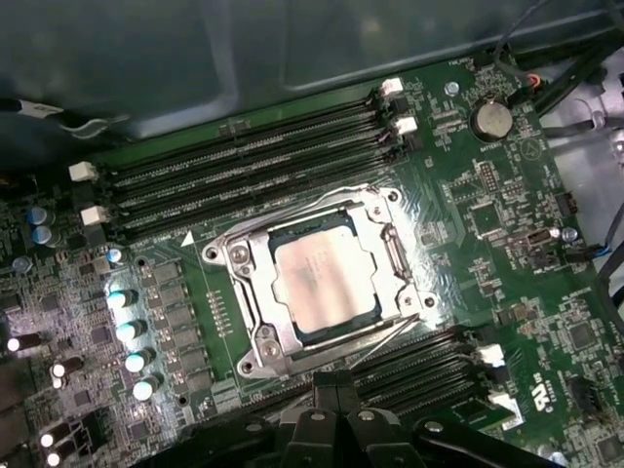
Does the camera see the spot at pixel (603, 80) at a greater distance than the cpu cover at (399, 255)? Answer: yep
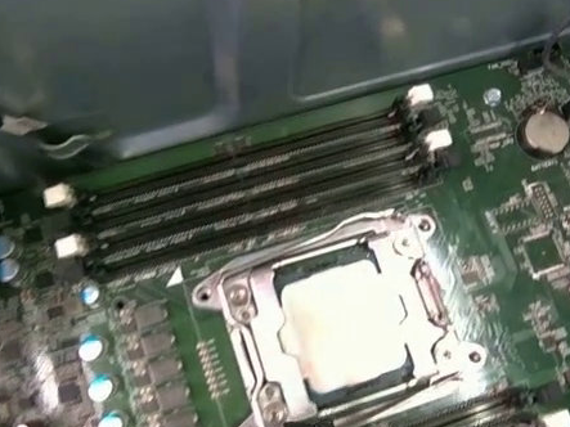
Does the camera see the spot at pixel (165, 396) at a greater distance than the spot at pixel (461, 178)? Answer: nope
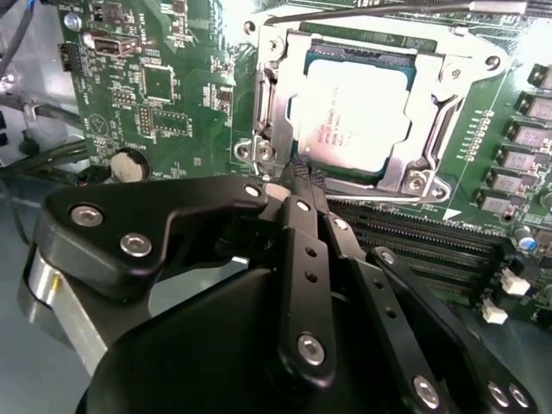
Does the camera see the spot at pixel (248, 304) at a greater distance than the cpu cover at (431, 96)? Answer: nope
